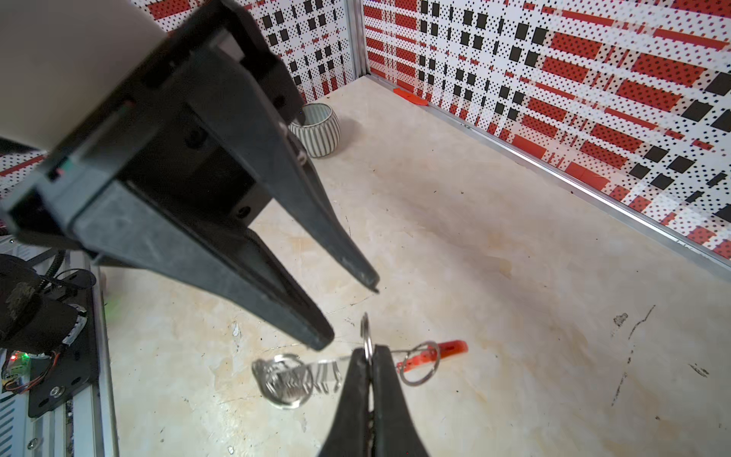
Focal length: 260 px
**Where along the depth axis is the spot at pixel (471, 133), counting from the camera in centimeters? Use a full sentence.**
The spot at pixel (471, 133) sits 57.6 cm from the camera.

**Say which is more distant from the camera: the spot at pixel (405, 245) or the spot at pixel (481, 171). Use a full sentence.**
Of the two, the spot at pixel (405, 245) and the spot at pixel (481, 171), the farther is the spot at pixel (481, 171).

**Could you tell me how far apart the spot at pixel (481, 171) and the spot at pixel (471, 133) really are in centimeters? Use a full sentence.**
Measured in 3D, the distance from the spot at pixel (481, 171) to the spot at pixel (471, 133) is 13.3 cm.

**Is the spot at pixel (152, 338) less than 60 cm from the camera? Write 1 for yes and 0 for no.**
1

